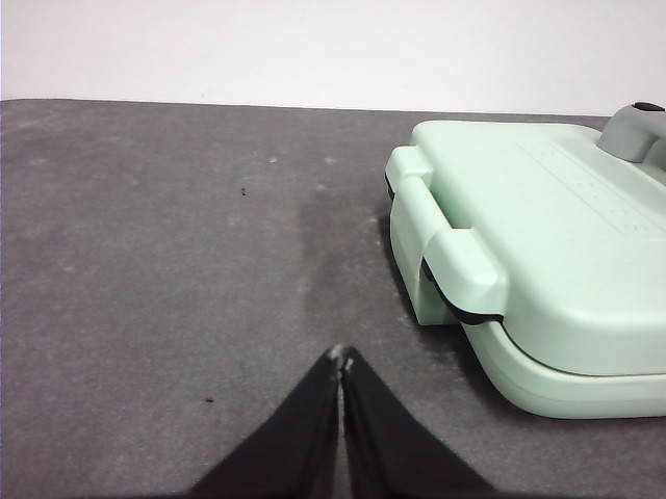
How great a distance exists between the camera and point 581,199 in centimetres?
28.4

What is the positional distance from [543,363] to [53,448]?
9.15 inches

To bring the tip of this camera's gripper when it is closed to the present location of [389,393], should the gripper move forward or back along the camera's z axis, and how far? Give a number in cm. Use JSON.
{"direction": "back", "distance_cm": 3.1}

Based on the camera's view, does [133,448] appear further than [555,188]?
No

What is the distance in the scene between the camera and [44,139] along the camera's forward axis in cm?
52.8

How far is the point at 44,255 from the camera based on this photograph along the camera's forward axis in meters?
0.347

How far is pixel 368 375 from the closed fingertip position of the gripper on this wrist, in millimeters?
22

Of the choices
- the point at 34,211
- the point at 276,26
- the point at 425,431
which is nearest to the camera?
the point at 425,431

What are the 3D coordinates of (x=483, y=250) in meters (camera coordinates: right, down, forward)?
(0.075, 0.000, 0.250)

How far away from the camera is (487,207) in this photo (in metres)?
0.274

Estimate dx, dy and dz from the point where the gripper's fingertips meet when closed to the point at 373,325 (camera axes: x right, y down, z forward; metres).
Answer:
(0.020, 0.020, 0.185)

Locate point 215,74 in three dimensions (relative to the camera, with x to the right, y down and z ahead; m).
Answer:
(-0.170, -0.240, 0.646)

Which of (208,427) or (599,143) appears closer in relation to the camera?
(208,427)

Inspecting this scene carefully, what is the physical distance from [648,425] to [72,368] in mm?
316

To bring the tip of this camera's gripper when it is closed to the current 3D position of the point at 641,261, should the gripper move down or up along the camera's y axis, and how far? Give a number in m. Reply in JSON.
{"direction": "up", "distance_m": 0.024}

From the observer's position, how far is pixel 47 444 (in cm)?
22.4

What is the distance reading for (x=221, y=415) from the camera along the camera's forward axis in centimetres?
24.4

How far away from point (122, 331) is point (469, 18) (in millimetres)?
599

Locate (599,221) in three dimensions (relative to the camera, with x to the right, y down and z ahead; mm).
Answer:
(143, -16, 263)

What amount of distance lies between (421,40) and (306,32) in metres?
0.160

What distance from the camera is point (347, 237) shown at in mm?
396

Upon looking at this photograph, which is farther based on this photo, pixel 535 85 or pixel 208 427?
pixel 535 85

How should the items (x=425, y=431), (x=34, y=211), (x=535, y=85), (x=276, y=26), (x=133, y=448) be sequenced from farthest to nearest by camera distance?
(x=535, y=85), (x=276, y=26), (x=34, y=211), (x=133, y=448), (x=425, y=431)

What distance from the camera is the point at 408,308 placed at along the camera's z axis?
324mm

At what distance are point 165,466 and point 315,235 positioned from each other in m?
0.218

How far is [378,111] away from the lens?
27.35 inches

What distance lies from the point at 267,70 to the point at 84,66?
0.236 m
